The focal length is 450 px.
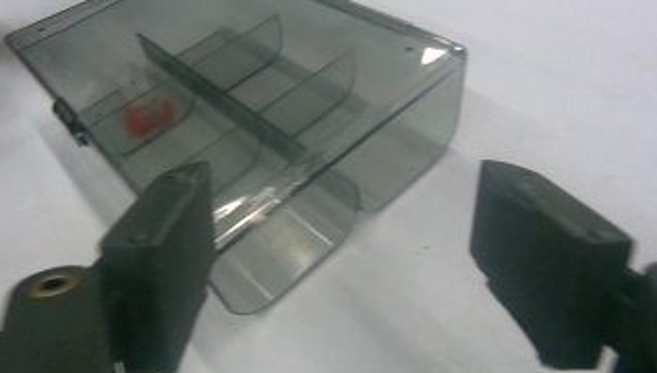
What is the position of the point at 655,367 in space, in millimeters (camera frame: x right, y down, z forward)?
(43, 24, 59)

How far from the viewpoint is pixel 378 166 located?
0.165m

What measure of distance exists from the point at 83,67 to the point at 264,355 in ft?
0.632

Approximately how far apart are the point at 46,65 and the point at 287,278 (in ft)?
0.581

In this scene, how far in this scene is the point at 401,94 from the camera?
160 millimetres

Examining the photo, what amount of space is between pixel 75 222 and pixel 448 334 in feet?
0.554

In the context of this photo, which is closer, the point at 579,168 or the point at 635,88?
the point at 579,168

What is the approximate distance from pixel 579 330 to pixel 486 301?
0.273ft

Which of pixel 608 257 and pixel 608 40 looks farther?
pixel 608 40

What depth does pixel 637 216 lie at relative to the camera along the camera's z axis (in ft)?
0.555

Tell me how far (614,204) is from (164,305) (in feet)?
0.558

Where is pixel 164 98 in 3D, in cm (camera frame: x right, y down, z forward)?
(-8.3, -4.5, 22.6)

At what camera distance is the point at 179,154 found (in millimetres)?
221

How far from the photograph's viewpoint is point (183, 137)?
229mm

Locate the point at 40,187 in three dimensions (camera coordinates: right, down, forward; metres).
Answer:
(-0.146, 0.001, 0.222)

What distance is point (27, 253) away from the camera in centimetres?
19.5

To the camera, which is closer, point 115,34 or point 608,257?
point 608,257

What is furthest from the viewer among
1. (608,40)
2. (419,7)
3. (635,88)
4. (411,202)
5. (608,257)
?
(419,7)

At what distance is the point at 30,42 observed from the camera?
0.222 meters

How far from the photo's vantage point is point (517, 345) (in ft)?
0.472

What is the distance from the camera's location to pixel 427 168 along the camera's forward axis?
197 millimetres

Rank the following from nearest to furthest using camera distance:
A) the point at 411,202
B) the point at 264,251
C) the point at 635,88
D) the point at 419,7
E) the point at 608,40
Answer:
1. the point at 264,251
2. the point at 411,202
3. the point at 635,88
4. the point at 608,40
5. the point at 419,7

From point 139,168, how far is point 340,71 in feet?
0.357
